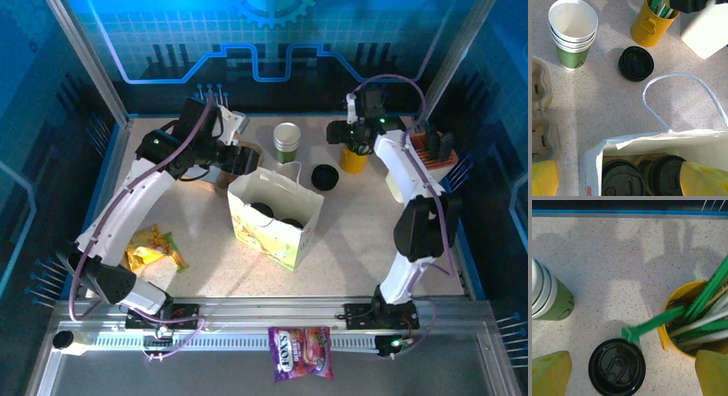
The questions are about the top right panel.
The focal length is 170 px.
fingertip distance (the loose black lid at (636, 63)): 39.9 centimetres.
